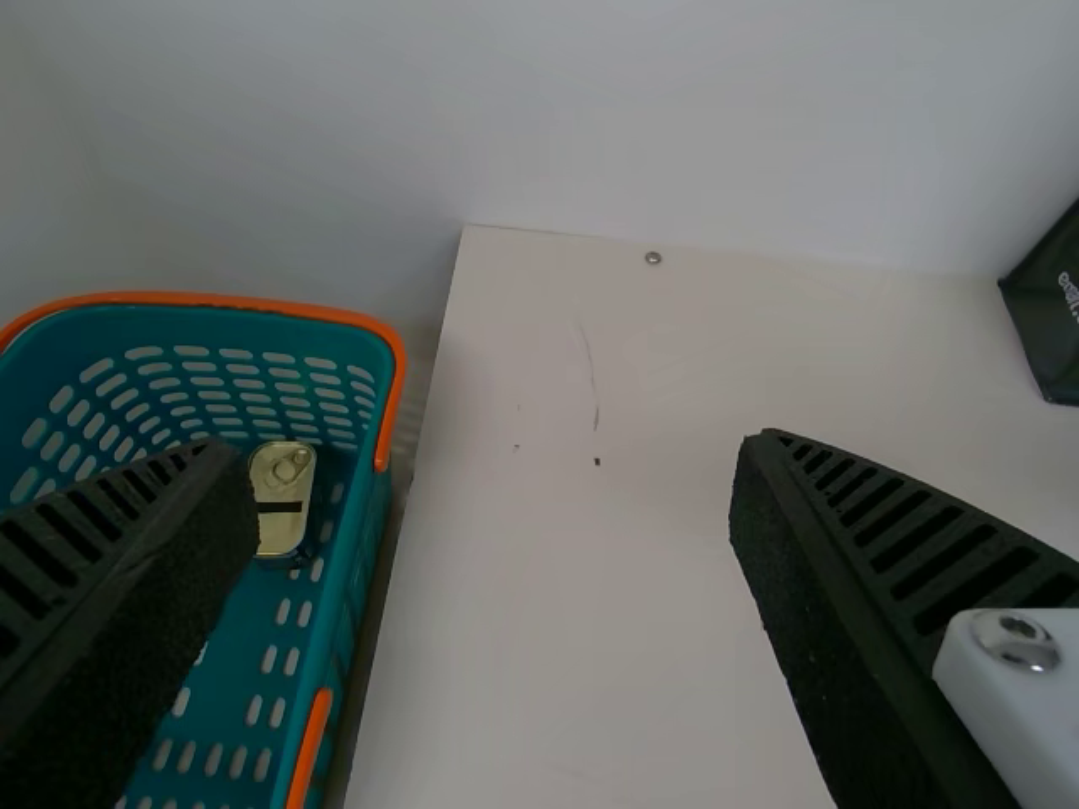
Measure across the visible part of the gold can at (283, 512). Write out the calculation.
Physical size: about 9.9 cm
Edges: (283, 442), (283, 557)
Size in the image = 557 - 442 = 115 px
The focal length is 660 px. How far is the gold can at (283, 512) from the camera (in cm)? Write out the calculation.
Distance = focal length * physical size / size in the image = 660 * 9.9 / 115 = 56.8 cm
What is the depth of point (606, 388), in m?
0.51
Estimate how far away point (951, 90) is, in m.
0.46
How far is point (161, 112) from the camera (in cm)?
52.2
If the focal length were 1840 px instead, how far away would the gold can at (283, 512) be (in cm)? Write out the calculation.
Distance = focal length * physical size / size in the image = 1840 * 9.9 / 115 = 158.4 cm
